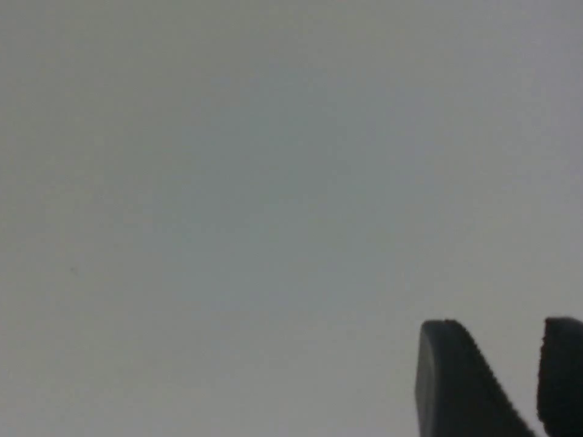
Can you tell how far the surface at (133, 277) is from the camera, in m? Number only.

0.492

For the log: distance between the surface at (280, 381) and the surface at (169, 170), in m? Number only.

0.214

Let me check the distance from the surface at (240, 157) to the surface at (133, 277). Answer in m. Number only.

0.145

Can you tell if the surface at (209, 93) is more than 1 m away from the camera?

nope

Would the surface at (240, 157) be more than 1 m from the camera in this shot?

nope

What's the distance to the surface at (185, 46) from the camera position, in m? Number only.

0.484

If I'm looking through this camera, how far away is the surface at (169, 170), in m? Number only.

0.488

